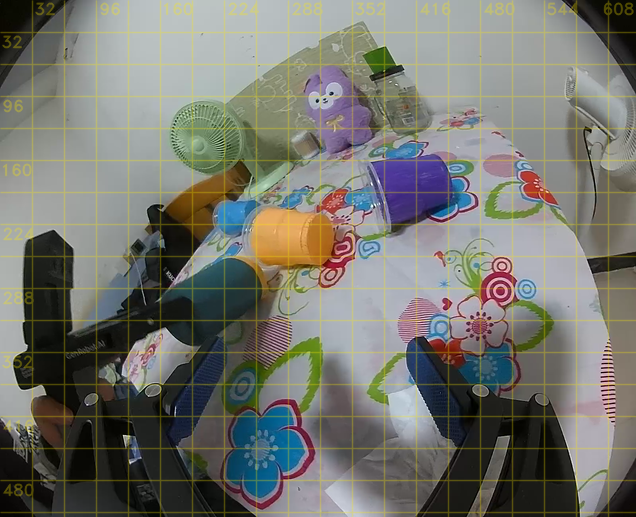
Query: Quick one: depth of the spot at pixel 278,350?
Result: ~20.9 cm
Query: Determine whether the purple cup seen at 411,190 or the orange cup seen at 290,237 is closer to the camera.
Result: the purple cup
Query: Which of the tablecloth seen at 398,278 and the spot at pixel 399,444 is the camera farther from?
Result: the tablecloth seen at 398,278
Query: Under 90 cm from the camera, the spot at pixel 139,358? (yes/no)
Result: yes
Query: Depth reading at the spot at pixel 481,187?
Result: ~20.8 cm
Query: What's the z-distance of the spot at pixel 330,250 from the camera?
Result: ~26.0 cm
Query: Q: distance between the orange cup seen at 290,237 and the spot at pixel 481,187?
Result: ~21.2 cm
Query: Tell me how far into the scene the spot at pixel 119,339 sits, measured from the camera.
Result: ~10.9 cm
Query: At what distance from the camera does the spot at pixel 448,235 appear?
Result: ~19.3 cm
